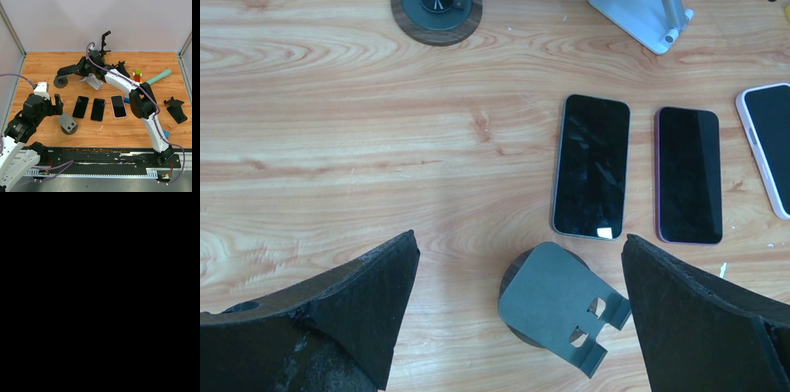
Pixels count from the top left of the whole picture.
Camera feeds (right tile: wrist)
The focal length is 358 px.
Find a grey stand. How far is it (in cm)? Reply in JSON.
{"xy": [555, 303], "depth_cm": 26.8}
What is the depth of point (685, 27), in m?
0.385
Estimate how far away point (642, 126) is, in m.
0.385
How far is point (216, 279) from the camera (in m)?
0.305
